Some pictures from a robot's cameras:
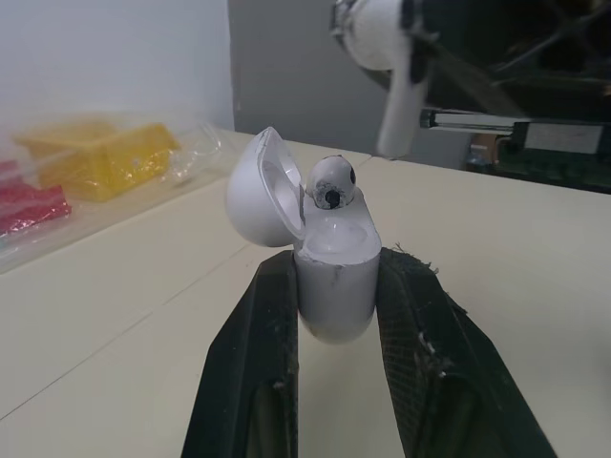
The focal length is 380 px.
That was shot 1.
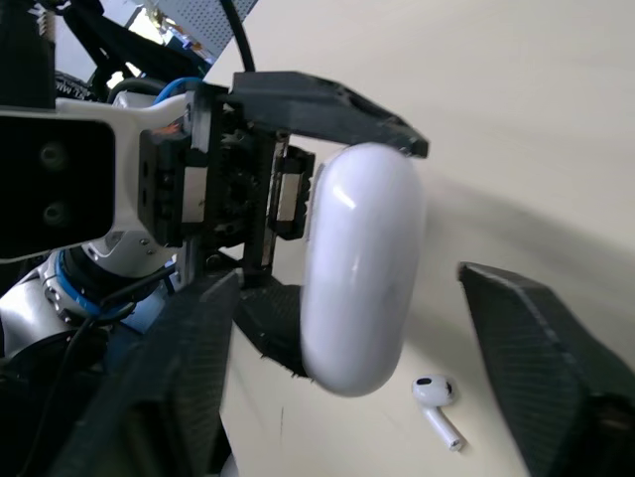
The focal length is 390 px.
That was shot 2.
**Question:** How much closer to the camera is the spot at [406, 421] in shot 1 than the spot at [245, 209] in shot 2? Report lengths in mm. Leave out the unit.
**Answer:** 80

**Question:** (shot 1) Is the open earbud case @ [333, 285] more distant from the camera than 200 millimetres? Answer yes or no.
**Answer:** no

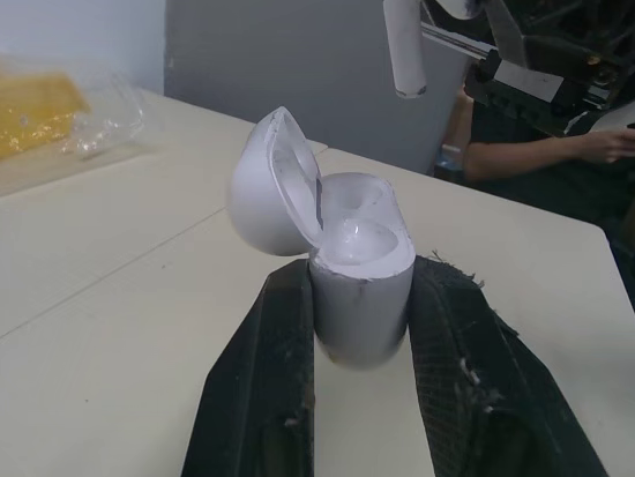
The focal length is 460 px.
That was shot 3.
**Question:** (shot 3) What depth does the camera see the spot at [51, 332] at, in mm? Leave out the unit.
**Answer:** 278

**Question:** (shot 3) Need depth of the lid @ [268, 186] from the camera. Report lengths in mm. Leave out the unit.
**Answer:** 84

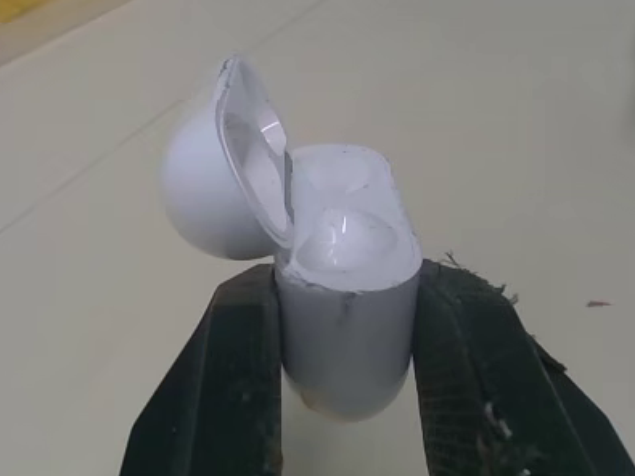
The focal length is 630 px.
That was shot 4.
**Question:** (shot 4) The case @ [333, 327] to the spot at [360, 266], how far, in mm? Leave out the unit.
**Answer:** 9

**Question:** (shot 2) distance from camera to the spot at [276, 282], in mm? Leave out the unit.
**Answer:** 170

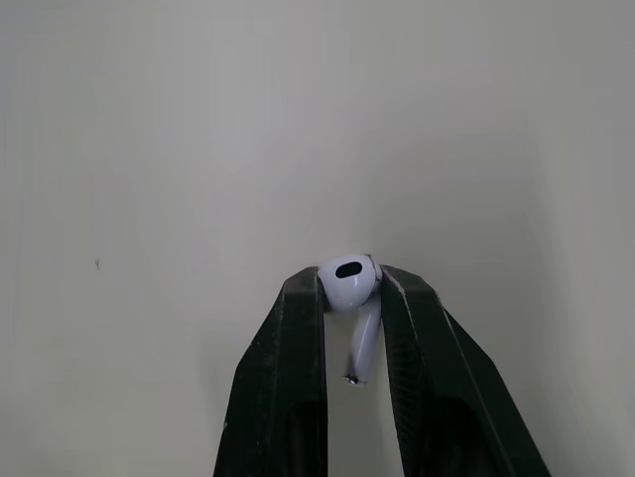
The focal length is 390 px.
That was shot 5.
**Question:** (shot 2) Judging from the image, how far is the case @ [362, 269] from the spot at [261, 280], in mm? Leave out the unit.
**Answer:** 95

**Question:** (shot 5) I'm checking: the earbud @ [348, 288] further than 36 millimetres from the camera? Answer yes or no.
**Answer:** yes

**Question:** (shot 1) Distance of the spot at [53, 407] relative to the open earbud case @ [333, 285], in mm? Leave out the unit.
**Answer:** 226

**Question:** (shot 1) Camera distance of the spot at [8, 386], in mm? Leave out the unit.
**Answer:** 231

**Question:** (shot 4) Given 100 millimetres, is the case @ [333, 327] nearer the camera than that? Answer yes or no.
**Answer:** yes

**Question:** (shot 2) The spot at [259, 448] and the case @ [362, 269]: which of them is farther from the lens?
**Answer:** spot at [259, 448]

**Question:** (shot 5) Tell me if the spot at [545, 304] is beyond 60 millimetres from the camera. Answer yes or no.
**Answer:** yes

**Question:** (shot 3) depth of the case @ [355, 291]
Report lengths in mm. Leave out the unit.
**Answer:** 81

